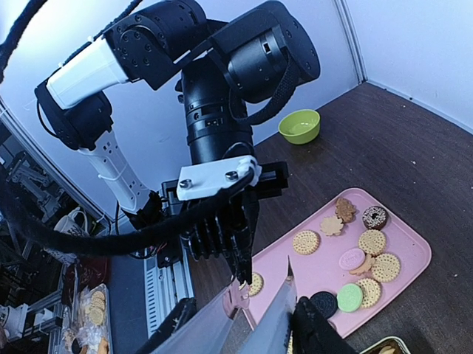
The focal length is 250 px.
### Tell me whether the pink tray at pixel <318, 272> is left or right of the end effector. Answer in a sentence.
Relative to the gripper, the pink tray at pixel <318, 272> is on the right.

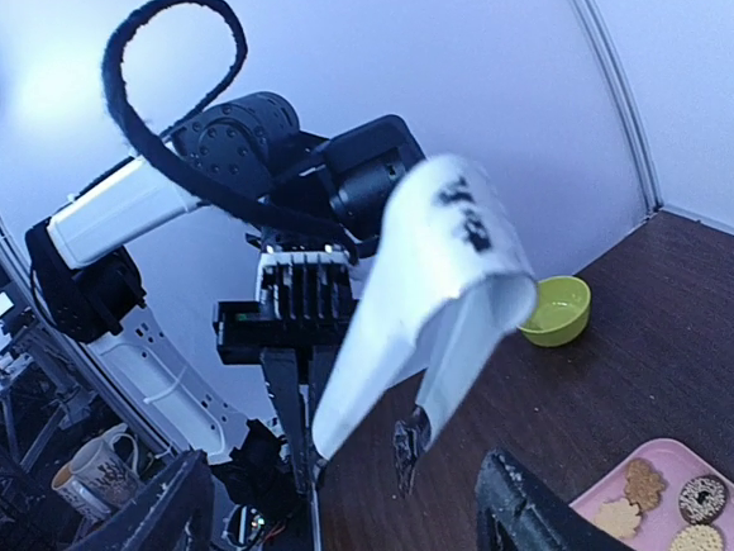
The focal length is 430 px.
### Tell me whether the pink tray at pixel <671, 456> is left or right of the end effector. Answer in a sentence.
Relative to the gripper, the pink tray at pixel <671, 456> is on the right.

